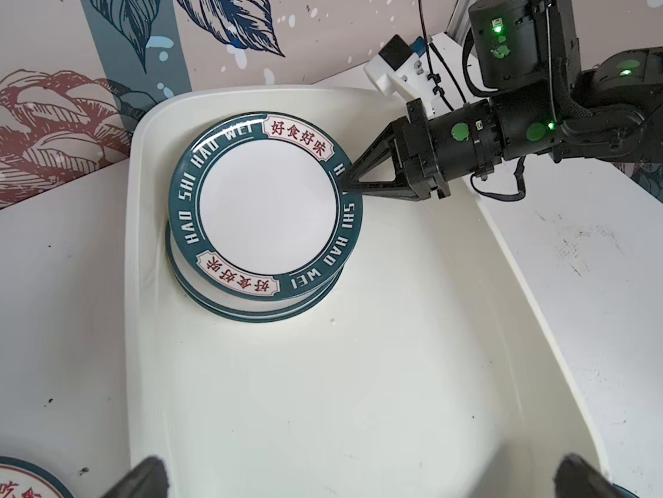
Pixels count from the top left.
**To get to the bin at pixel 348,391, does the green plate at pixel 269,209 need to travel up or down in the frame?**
down

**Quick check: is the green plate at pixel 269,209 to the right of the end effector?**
no

